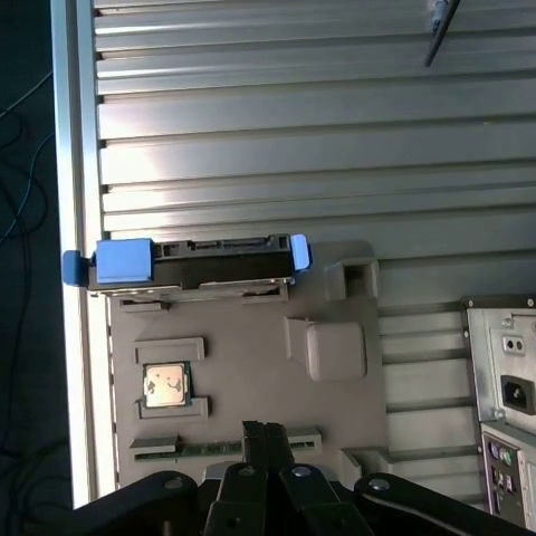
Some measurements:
**Jaw opening for the processor chip (inches)? Just the number.**
1.4

